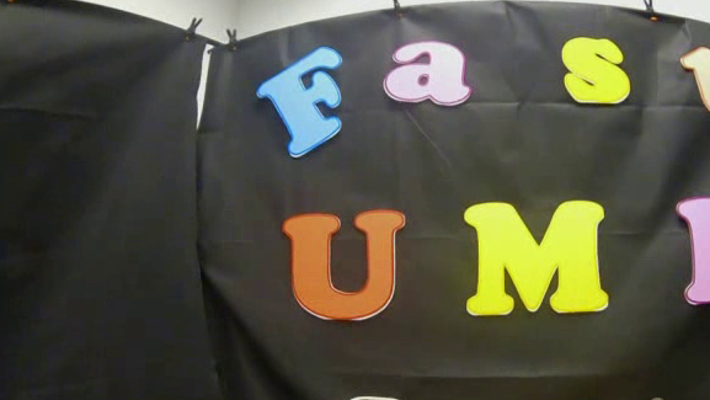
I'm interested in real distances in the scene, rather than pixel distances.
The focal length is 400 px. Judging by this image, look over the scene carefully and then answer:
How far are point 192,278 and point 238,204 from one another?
0.264 m

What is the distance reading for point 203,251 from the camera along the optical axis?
1.081 meters

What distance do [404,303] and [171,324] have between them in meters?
0.603

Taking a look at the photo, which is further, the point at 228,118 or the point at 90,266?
the point at 228,118

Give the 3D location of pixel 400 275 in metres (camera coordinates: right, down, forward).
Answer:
(0.107, 0.200, 0.906)

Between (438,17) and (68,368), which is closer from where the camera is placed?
(68,368)

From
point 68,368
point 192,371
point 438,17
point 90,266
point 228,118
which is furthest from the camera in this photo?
point 228,118

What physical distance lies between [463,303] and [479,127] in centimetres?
48.8

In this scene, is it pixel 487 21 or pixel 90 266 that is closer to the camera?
pixel 90 266

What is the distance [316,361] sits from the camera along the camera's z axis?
908 millimetres

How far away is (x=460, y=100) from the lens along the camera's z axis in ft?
3.145

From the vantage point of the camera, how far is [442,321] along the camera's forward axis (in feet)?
2.777

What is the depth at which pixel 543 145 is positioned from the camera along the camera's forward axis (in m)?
0.873

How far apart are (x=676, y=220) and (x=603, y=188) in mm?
214

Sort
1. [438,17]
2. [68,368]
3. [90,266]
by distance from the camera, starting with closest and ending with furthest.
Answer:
[68,368] → [90,266] → [438,17]

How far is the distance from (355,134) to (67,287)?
822mm

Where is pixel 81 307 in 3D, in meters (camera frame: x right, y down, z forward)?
(-0.633, 0.231, 0.711)

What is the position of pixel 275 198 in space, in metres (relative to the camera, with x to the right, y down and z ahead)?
(-0.217, -0.009, 1.056)

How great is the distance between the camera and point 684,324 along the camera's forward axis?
0.647 metres

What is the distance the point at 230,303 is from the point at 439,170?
0.681 metres

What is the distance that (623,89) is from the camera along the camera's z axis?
2.733 feet

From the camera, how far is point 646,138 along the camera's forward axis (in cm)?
78.6

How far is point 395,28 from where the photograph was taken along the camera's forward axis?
1061 millimetres
